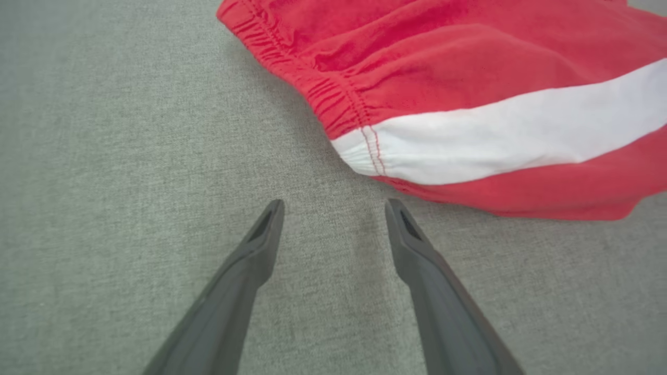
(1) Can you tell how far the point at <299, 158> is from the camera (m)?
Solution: Depth: 0.127 metres.
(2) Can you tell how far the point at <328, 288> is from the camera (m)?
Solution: Depth: 0.107 metres.
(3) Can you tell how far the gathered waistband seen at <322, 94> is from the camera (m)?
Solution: Depth: 0.101 metres.
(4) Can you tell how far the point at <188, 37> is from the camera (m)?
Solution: Depth: 0.160 metres.
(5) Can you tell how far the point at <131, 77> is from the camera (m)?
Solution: Depth: 0.143 metres.
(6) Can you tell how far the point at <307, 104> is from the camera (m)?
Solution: Depth: 0.140 metres.
